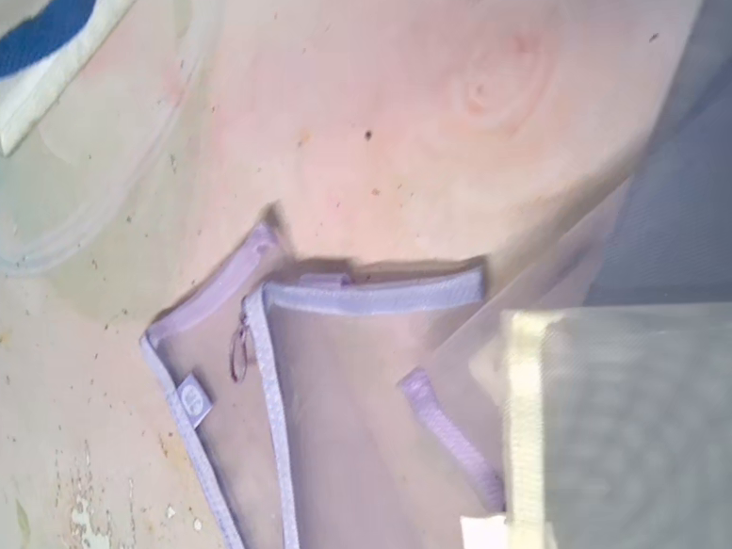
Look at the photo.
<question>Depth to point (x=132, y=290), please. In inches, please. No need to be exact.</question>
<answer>I'd say 14in.</answer>
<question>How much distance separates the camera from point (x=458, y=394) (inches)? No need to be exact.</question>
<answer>I'd estimate 10in.</answer>
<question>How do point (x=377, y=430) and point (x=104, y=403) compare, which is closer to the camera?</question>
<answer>Point (x=377, y=430) is closer.</answer>
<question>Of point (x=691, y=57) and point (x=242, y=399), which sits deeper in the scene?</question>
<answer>Point (x=242, y=399) lies farther out.</answer>
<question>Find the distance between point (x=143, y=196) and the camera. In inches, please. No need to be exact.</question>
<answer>I'd estimate 14in.</answer>
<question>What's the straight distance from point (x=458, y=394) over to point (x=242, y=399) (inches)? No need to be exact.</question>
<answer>That's roughly 5in.</answer>
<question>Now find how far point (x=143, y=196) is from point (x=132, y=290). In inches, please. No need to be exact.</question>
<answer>Best guess: 2in.</answer>
